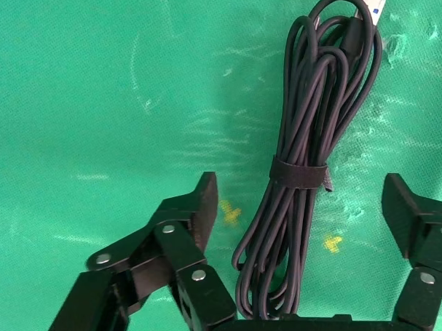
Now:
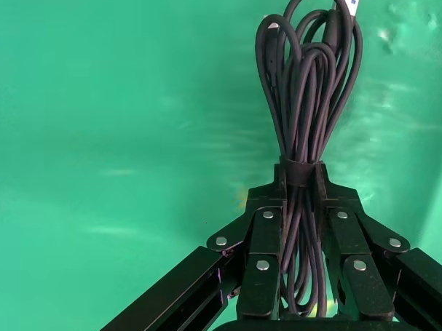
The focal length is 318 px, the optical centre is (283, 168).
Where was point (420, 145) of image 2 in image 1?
[415, 163]
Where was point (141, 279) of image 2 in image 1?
hidden
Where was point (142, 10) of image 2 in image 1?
out of view
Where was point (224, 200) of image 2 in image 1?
hidden
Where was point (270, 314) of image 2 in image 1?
on the gripper
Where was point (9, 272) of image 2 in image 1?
out of view
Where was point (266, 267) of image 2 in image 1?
on the gripper
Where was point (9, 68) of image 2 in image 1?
out of view
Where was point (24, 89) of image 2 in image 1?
out of view
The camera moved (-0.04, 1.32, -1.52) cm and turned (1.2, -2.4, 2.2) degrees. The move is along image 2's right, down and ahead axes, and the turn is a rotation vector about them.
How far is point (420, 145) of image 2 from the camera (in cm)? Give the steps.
In image 1: (415, 163)
Lens distortion: small
With the camera's turn undone = (415, 163) rotated by (-1.2, 2.4, -2.2) degrees = (431, 164)
Parallax in y = 164 - 145 = 19 px
Pixels from centre = 164 - 168 = -4 px
Depth = (focal length × move down - pixels from centre × move ahead) / parallax = (318 × 1.32 - (-4) × (-1.52)) / 19 = (419.76 - 6.08) / 19 = 413.68 / 19 = 21.8 cm
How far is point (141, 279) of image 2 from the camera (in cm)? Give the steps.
In image 1: hidden, so can't triangulate
Estimated depth ≈ 23.7 cm
